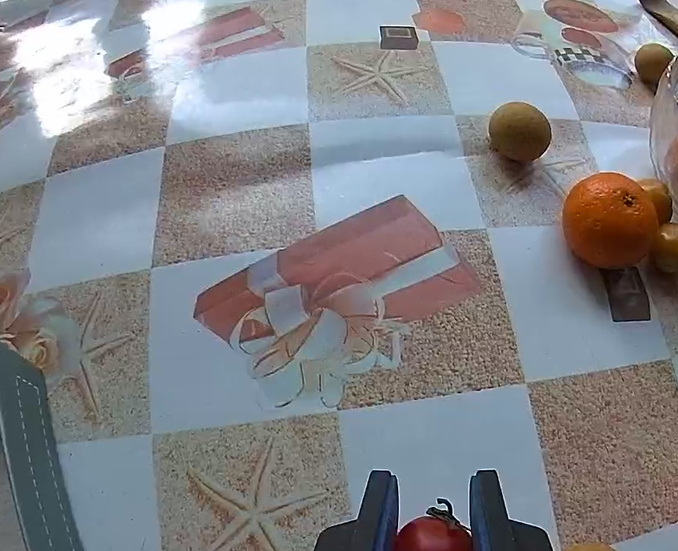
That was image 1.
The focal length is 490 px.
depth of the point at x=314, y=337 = 170 millimeters
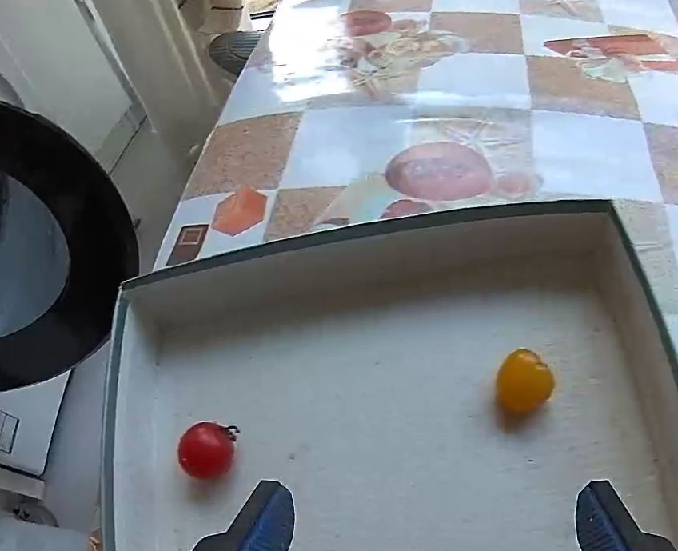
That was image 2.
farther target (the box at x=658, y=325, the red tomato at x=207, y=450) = The red tomato
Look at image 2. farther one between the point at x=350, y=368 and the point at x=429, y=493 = The point at x=350, y=368
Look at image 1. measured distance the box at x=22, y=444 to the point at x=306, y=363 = 102 millimeters
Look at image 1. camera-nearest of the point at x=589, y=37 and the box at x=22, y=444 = The box at x=22, y=444
